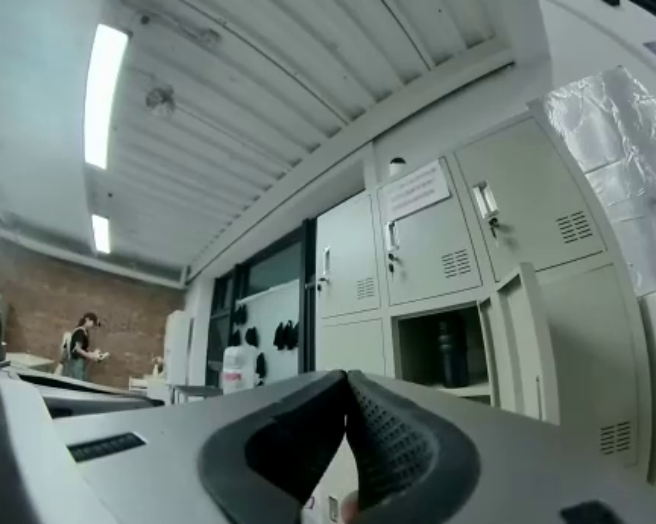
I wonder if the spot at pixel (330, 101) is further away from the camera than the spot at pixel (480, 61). Yes
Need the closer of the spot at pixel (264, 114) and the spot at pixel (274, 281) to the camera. spot at pixel (264, 114)
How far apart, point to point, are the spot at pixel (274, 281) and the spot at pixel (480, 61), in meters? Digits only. 2.98
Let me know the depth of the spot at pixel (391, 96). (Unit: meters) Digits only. 1.50
